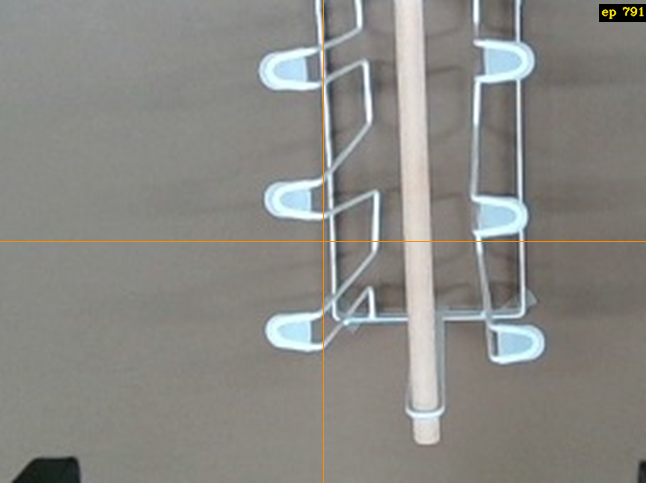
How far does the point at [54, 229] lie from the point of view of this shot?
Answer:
Looks like 68.2 centimeters.
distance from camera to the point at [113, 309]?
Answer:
Approximately 69.2 centimeters.
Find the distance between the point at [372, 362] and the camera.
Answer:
It's 67.8 centimeters away.
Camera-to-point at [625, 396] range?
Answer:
Roughly 65.9 centimeters.
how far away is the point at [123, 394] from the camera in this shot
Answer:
Looks like 70.9 centimeters.
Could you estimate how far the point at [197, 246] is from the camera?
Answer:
It's 67.2 centimeters away.
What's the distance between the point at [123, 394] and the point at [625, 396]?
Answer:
The distance is about 36.1 centimeters.
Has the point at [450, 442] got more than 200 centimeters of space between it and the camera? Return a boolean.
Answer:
false
